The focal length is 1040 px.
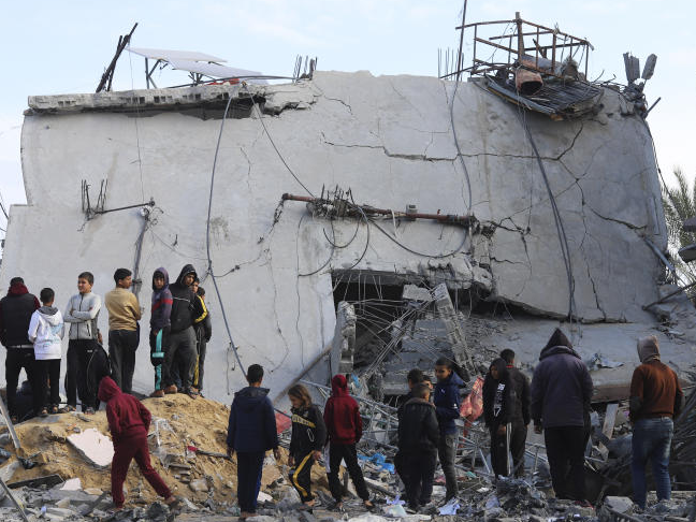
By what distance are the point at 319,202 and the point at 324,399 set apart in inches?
132

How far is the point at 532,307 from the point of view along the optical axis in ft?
56.0

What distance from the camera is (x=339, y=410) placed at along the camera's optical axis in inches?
390

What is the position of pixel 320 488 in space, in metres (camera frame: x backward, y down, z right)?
(-11.11, 2.44, -0.29)

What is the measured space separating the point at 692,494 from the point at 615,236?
9.61 metres

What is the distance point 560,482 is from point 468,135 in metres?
10.00

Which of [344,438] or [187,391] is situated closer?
[344,438]

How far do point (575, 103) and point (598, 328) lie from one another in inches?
163

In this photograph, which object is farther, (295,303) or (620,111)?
(620,111)

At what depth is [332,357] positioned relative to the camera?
15.4 meters

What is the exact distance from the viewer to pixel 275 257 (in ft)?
53.9

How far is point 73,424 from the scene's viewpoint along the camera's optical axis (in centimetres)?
1080

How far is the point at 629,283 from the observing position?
17.8 meters

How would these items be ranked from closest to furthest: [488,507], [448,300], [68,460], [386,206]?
[488,507] → [68,460] → [448,300] → [386,206]

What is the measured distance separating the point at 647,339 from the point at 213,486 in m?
4.90

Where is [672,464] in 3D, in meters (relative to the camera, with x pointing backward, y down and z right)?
(-10.40, 2.07, 3.30)

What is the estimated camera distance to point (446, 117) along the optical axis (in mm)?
18433

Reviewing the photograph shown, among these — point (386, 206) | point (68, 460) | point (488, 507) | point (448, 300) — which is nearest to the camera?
point (488, 507)

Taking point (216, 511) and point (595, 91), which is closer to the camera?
point (216, 511)

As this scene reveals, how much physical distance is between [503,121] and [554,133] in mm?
984

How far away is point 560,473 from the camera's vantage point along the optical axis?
9269 millimetres

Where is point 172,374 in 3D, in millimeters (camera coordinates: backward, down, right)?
(-12216, 1329, -2056)

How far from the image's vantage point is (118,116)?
1699 cm
